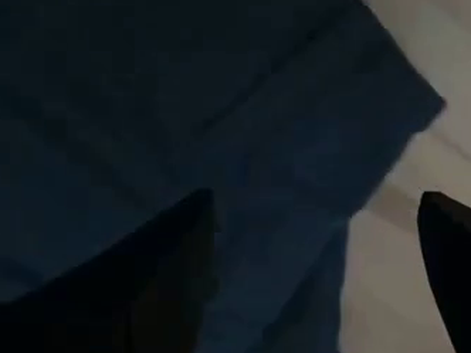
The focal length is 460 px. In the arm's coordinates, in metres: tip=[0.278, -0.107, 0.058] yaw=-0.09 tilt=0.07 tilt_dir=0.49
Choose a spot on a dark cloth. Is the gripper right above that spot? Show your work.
Dark cloth: at (108, 47)
Spot straight below the gripper: (290, 118)
Error right in the image: about -0.065 m
Error up in the image: about 0.028 m
Image right, in the arm's axes = (cos(yaw), sin(yaw)) = (cos(-0.09), sin(-0.09)) = (0.996, -0.090)
Image up, in the arm's axes = (-sin(yaw), cos(yaw)) = (0.090, 0.996)
Move = error right * image right + error up * image up = -0.065 * (0.996, -0.090) + 0.028 * (0.090, 0.996) = (-0.062, 0.034) m
Goal = tip + move = (0.278, -0.107) + (-0.062, 0.034) = (0.216, -0.073) m
Length of the move = sqrt((-0.062)^2 + 0.034^2) = 0.071 m
Lined up (within 0.02 m)? 0.071 >= 0.02, so no
